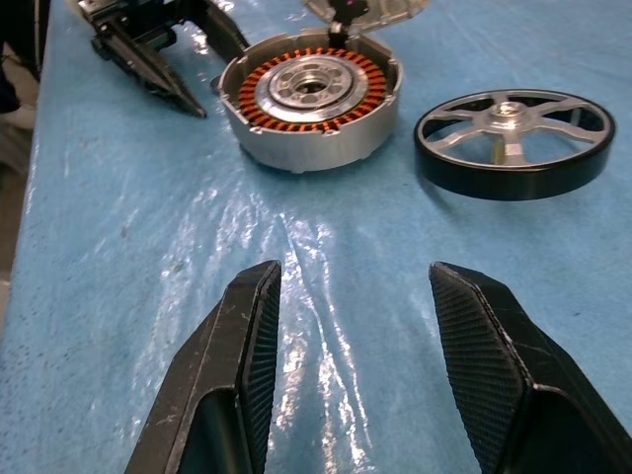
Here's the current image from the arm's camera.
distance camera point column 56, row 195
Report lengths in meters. Approx. 0.209 m
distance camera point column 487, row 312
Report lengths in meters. Approx. 0.073 m
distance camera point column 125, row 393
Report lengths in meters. Approx. 0.145 m
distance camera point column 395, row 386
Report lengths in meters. Approx. 0.140 m
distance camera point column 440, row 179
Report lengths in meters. Approx. 0.170 m
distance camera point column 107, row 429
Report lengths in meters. Approx. 0.138 m
